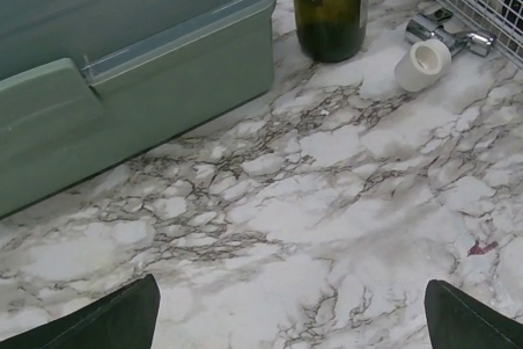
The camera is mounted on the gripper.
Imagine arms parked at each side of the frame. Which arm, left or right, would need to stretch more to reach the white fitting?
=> left
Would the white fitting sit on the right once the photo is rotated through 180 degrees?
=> no
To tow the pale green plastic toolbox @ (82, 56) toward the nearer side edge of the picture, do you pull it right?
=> no
